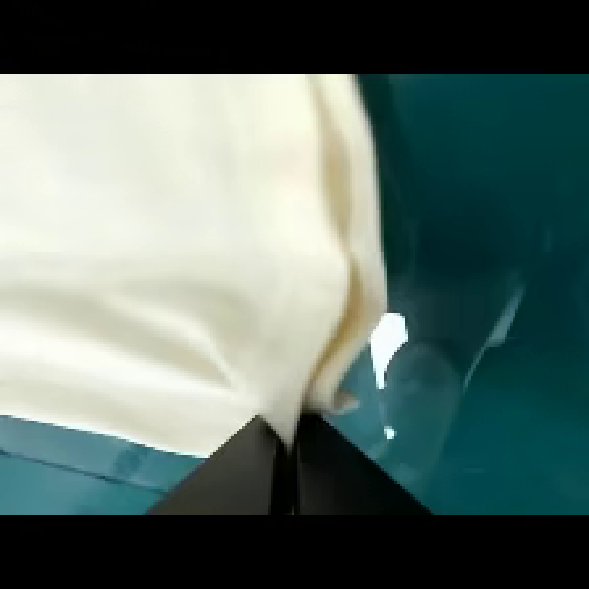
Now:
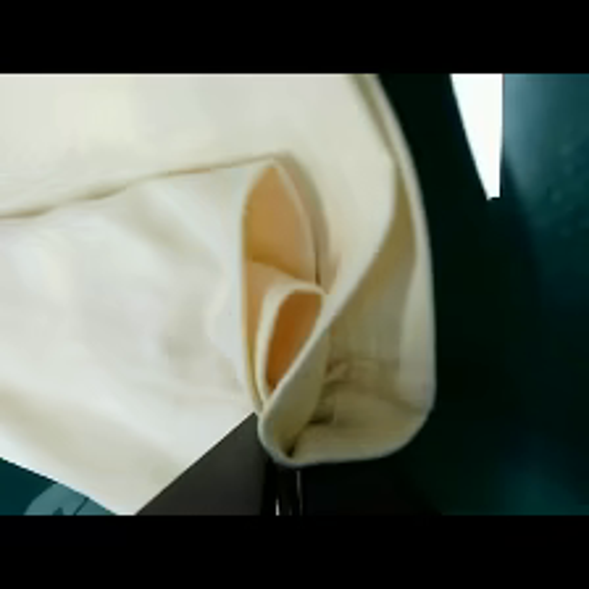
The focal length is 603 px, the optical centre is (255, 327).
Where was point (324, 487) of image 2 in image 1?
on the gripper
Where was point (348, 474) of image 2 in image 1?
on the gripper
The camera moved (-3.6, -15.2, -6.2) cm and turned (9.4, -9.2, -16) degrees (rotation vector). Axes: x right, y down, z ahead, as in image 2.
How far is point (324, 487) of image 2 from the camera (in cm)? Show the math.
Match in image 1: it moves with the camera, so can't triangulate
Estimated depth ≈ 11.5 cm
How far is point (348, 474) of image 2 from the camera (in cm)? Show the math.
Match in image 1: it moves with the camera, so can't triangulate
Estimated depth ≈ 11.8 cm
